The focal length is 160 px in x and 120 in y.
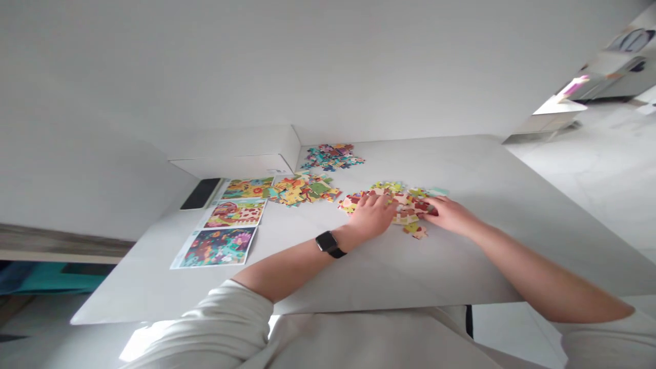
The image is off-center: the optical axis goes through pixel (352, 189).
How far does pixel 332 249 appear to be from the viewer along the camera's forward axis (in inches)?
12.16

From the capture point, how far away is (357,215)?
1.212ft

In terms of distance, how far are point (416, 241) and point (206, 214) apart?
629 mm

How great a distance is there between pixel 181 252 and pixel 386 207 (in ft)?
1.838

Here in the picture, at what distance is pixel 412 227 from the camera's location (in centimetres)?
43.1

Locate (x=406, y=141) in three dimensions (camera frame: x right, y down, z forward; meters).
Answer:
(0.239, -0.278, 0.708)

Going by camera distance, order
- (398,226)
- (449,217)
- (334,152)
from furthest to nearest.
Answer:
1. (334,152)
2. (398,226)
3. (449,217)

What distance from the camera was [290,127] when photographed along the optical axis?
0.602 m

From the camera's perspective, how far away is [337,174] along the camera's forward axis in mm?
587

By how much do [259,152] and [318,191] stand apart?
0.966ft

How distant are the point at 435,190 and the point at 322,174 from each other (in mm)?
391

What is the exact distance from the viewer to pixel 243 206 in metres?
0.512

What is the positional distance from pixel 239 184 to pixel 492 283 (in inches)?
30.85

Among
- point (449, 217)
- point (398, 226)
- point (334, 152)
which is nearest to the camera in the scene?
point (449, 217)

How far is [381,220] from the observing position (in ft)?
1.195

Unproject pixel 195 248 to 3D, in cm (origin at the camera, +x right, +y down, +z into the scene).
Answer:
(-41.8, 20.9, 42.9)

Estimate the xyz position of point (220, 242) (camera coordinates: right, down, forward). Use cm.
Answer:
(-35.8, 18.9, 43.6)

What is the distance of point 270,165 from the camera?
582mm

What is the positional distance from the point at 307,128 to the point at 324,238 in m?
0.655

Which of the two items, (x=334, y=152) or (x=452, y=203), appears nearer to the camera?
(x=452, y=203)

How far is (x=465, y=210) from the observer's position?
1.185 feet

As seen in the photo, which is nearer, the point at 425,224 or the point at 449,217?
the point at 449,217

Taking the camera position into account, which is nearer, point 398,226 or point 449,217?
point 449,217
